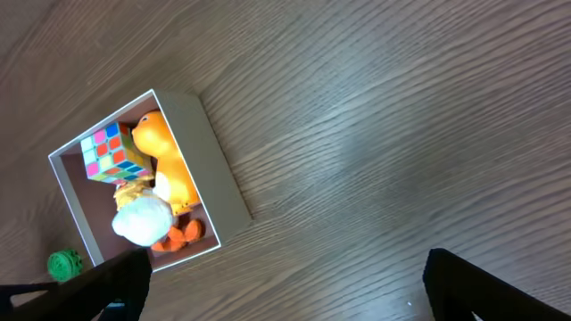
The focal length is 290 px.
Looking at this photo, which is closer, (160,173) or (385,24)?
(385,24)

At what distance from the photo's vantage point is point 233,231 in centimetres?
34.5

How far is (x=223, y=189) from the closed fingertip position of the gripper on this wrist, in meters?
0.279

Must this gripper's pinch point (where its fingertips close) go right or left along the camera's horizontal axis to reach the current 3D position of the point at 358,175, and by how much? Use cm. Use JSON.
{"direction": "right", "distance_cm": 9.2}

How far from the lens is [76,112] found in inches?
18.74

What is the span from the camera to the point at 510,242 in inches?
12.38

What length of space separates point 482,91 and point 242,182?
1.000 ft

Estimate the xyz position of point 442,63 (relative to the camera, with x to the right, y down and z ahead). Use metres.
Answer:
(0.175, -0.105, 0.316)

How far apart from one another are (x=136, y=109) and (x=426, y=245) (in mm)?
384

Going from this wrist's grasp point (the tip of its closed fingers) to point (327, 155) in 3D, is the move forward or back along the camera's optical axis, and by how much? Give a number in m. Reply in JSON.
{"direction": "forward", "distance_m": 0.269}

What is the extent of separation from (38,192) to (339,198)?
53.9cm

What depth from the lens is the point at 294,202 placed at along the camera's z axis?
0.382m

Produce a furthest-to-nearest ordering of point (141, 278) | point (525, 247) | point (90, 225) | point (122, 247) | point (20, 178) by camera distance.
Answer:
point (20, 178) > point (122, 247) > point (90, 225) > point (525, 247) > point (141, 278)

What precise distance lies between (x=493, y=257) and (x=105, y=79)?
581mm

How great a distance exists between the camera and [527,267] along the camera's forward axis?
312 millimetres

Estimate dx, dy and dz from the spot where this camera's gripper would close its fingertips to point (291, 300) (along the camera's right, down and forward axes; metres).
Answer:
(0.012, 0.161, 0.304)

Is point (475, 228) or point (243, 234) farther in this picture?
point (243, 234)

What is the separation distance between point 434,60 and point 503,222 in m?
0.194

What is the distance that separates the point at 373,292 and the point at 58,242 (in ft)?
1.791

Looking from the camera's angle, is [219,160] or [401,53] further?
[219,160]

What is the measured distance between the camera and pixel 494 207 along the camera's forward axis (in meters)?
0.316

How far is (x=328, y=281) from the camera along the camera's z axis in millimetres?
380

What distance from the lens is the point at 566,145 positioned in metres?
0.292

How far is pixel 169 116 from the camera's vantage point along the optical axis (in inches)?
12.73

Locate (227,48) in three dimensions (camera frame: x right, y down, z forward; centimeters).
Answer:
(-7.4, -14.8, 38.7)

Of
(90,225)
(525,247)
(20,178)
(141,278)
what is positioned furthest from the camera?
(20,178)

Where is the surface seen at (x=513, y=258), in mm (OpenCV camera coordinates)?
(254, 109, 315)
